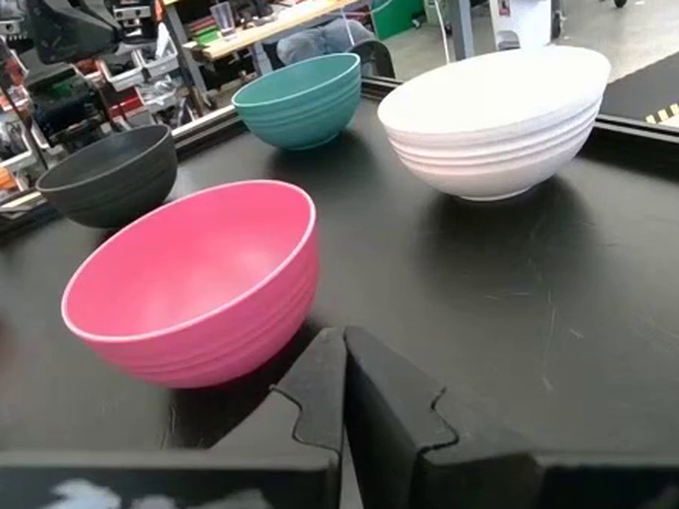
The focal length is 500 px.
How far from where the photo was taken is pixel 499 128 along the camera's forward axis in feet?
0.967

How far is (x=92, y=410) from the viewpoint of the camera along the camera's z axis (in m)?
0.286

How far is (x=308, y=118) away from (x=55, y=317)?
12.02 inches

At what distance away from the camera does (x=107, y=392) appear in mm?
298

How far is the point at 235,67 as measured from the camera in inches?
128.38

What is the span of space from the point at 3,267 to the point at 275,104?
0.355 metres

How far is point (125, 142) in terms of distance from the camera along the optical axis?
55.7 cm

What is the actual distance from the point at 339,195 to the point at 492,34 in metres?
3.565

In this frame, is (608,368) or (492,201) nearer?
(608,368)

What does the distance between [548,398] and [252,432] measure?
193 millimetres

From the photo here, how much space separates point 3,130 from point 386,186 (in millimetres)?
2075

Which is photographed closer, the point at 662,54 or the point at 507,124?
the point at 507,124

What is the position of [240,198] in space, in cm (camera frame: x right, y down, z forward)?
(-6.7, -3.7, 32.6)

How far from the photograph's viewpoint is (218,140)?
0.677 metres

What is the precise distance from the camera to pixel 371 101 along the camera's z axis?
63.4 centimetres

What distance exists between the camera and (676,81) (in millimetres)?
2281

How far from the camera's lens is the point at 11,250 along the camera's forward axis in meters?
0.549

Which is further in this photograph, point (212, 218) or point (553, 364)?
point (212, 218)

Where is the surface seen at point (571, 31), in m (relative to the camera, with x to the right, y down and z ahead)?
(1.459, -1.416, 3.260)

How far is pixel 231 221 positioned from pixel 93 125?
37.8 centimetres

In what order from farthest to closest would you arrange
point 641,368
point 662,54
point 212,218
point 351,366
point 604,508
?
point 662,54 → point 212,218 → point 641,368 → point 351,366 → point 604,508

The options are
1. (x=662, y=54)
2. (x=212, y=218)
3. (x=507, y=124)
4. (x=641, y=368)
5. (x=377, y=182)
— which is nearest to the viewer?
(x=641, y=368)

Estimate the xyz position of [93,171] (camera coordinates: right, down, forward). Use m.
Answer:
(-0.289, -0.098, 0.553)
